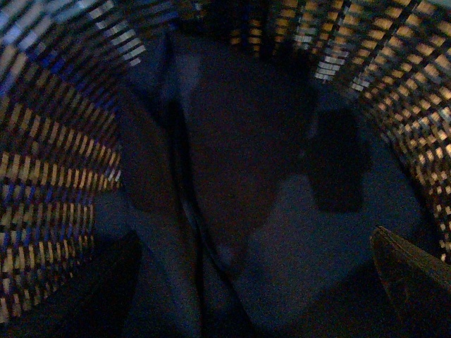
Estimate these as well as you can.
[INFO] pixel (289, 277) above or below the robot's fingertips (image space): below
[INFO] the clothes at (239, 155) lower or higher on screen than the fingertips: higher
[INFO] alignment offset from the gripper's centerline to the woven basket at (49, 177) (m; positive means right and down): [-0.141, 0.039]
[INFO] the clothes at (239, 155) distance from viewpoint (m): 0.199
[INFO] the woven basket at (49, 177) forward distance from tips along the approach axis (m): 0.104
